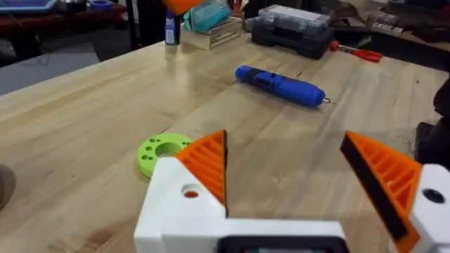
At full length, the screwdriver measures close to 22 cm.
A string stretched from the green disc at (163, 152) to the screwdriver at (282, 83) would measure 30 cm.
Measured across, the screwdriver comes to 5 cm.
